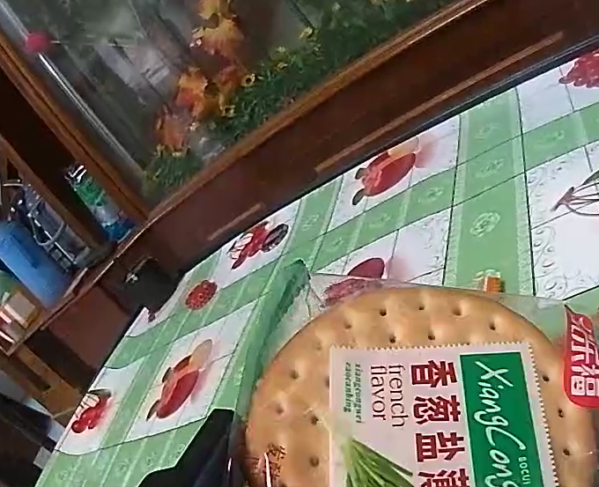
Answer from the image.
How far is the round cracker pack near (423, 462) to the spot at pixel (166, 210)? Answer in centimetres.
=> roughly 149.8 centimetres
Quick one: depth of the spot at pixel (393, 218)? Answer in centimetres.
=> roughly 42.8 centimetres
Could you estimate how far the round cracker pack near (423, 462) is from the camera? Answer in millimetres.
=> roughly 95 millimetres
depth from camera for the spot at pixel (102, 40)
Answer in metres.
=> roughly 1.359 metres
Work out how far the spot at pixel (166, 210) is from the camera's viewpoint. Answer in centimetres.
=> roughly 152.9 centimetres
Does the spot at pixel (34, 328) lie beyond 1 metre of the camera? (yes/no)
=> yes
